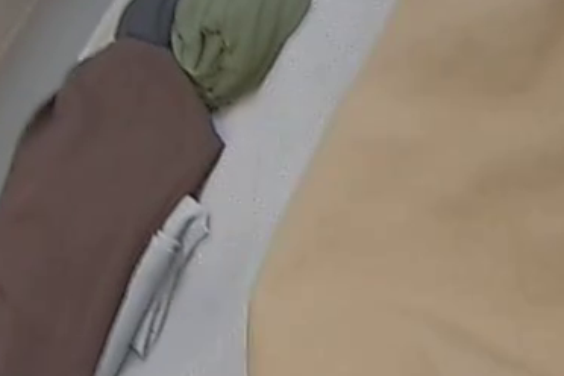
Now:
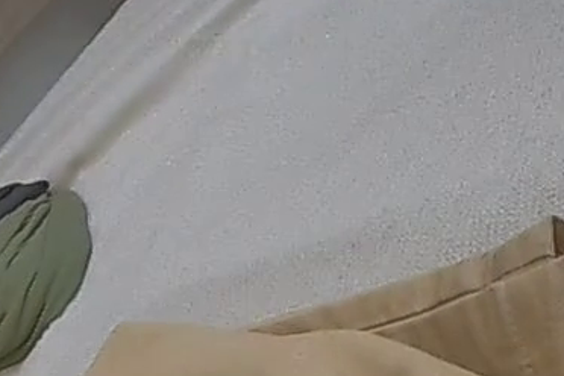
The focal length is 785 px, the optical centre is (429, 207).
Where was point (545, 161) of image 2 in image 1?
out of view
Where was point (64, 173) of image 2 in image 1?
out of view
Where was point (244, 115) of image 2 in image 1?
out of view
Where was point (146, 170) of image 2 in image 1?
out of view
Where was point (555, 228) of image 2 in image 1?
out of view
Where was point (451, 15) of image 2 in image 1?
out of view
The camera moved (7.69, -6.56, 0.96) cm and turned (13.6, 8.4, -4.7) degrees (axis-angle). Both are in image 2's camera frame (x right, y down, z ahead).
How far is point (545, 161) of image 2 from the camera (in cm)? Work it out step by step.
Match in image 1: out of view, so can't triangulate
Depth ~ 23.7 cm
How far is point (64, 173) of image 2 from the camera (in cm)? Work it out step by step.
Match in image 1: out of view, so can't triangulate
Depth ~ 61.2 cm
